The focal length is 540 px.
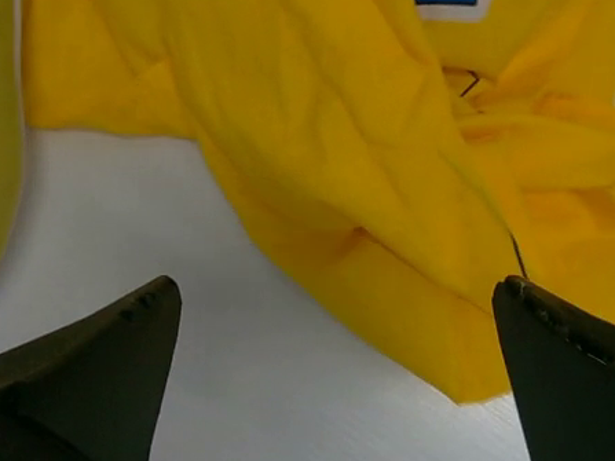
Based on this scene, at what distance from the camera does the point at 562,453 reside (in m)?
0.104

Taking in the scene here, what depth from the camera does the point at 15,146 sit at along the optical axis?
294 millimetres

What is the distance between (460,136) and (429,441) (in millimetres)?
168

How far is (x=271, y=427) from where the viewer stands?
30.8cm

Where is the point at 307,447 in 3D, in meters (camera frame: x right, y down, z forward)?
(0.000, 0.120, 0.305)

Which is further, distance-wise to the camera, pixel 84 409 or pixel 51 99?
pixel 51 99

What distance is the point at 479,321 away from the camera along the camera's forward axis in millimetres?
285

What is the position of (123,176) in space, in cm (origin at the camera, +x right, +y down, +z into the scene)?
(-10.8, -3.2, 32.5)

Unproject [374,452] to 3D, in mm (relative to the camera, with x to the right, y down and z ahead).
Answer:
(38, 122, 303)

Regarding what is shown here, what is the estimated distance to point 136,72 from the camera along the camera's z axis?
0.322 metres

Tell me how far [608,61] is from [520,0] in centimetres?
7.4

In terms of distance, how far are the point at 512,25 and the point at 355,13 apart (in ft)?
0.287

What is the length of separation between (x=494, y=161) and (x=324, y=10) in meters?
0.115

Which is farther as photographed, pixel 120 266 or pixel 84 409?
pixel 120 266

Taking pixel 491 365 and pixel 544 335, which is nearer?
pixel 544 335

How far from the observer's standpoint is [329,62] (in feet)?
0.831

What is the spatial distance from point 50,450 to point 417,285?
220 mm

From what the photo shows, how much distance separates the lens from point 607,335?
3.76 inches

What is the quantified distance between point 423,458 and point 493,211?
0.477 ft

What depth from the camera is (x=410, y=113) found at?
0.817ft

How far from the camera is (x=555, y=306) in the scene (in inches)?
4.44
